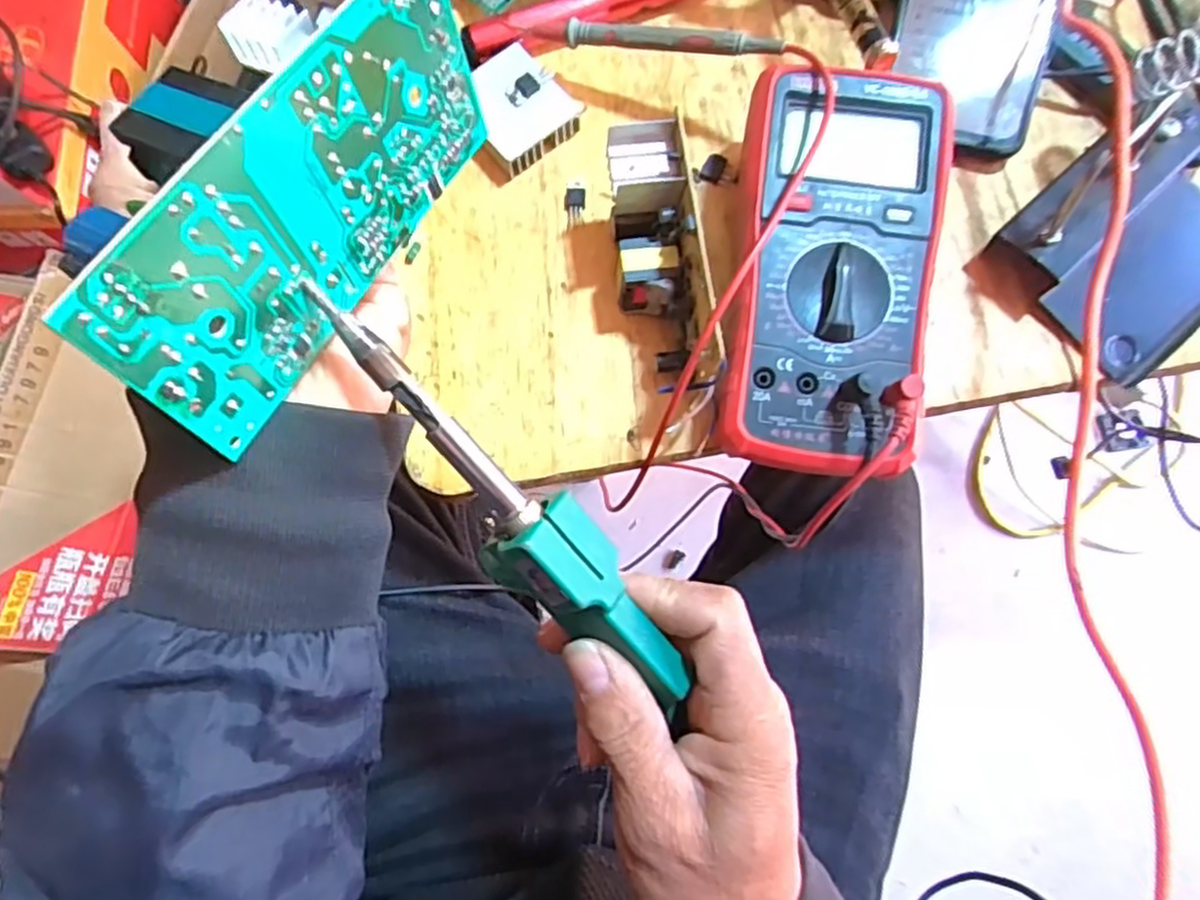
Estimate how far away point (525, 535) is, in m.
0.22
